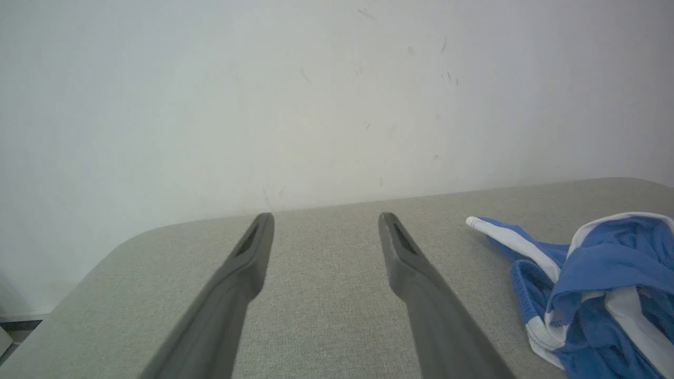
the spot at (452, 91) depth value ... 20.8 inches.
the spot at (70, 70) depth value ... 17.8 inches.
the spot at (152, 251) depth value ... 16.0 inches.
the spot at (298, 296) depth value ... 11.1 inches.
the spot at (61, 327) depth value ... 11.4 inches.
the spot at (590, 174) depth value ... 25.2 inches.
